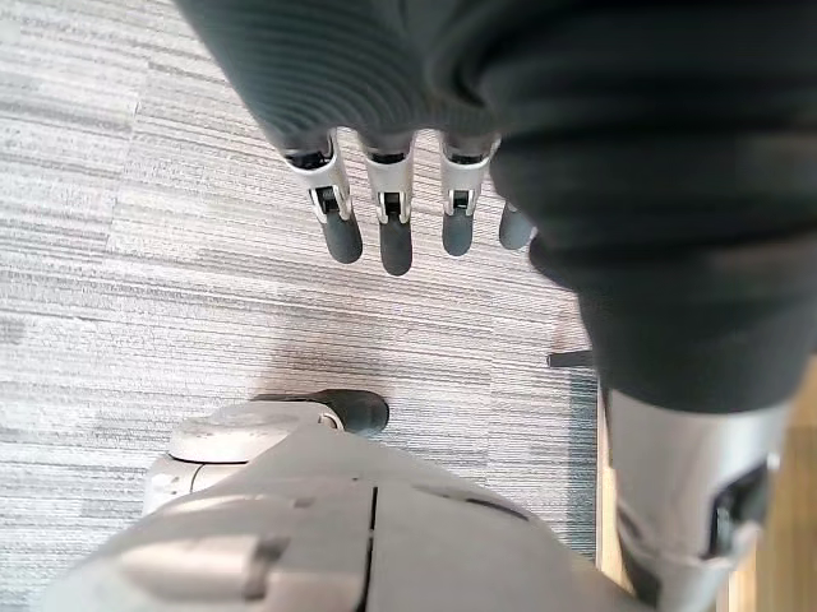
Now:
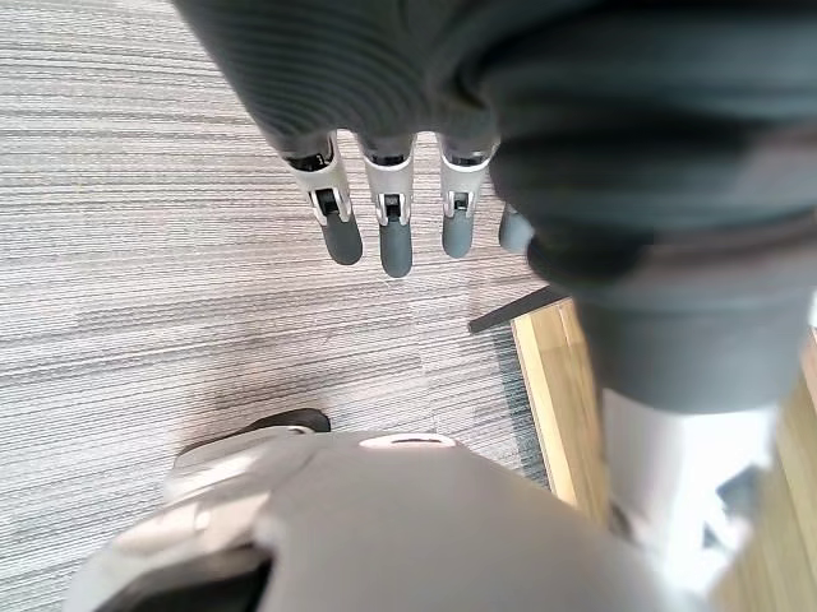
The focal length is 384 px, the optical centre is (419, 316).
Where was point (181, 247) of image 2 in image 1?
[303, 212]
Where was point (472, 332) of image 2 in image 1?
[551, 365]
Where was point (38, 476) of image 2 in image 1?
[130, 383]
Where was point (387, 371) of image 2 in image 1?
[455, 379]
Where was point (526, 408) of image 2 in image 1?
[587, 462]
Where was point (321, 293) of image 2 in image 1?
[413, 286]
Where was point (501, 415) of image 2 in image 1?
[558, 459]
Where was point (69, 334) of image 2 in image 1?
[190, 265]
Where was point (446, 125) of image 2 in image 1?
on the gripper
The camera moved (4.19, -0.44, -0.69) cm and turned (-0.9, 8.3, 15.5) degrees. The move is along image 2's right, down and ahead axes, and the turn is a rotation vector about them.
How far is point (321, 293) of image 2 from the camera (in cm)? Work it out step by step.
In image 1: (413, 286)
Lens distortion: small
Without the rotation = (413, 286) rotated by (0.9, -8.3, -15.5) degrees = (349, 290)
Disparity in x = 349 − 321 = 28 px
Pixels from centre = 349 − 419 = -70 px
Depth = (focal length × move right − pixels from centre × move ahead) / disparity = (384 × 4.19 − (-70) × (-0.69)) / 28 = (1608.96 − 48.3) / 28 = 1560.66 / 28 = 55.7 cm
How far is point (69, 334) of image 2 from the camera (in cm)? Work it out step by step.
In image 1: (190, 265)
Lens distortion: small
Without the rotation = (190, 265) rotated by (0.9, -8.3, -15.5) degrees = (100, 331)
Disparity in x = 100 − 69 = 31 px
Pixels from centre = 100 − 419 = -319 px
Depth = (focal length × move right − pixels from centre × move ahead) / disparity = (384 × 4.19 − (-319) × (-0.69)) / 31 = (1608.96 − 220.11) / 31 = 1388.85 / 31 = 44.8 cm
